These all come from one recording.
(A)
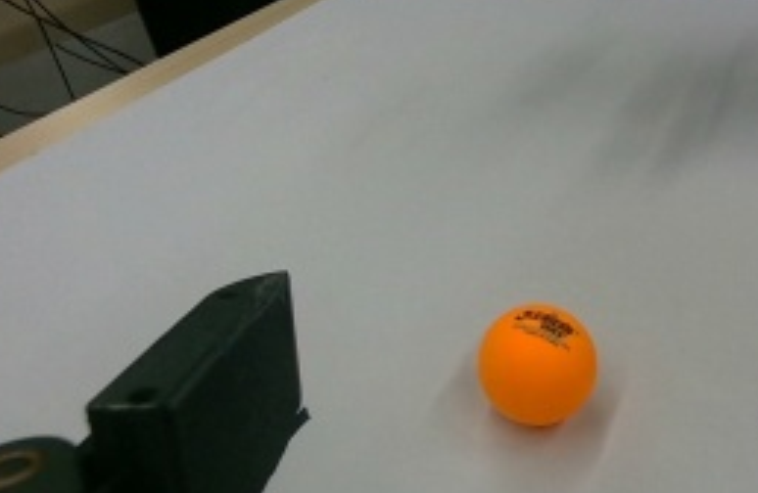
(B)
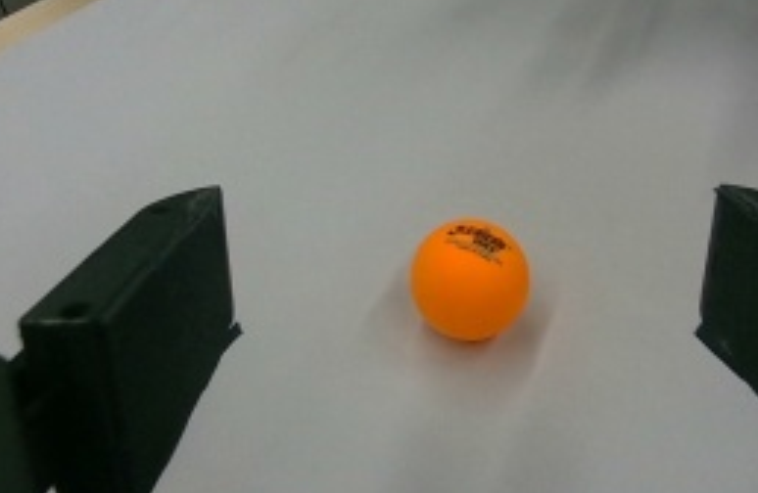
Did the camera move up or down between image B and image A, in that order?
Up
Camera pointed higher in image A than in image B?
Yes
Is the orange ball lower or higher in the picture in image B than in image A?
Higher
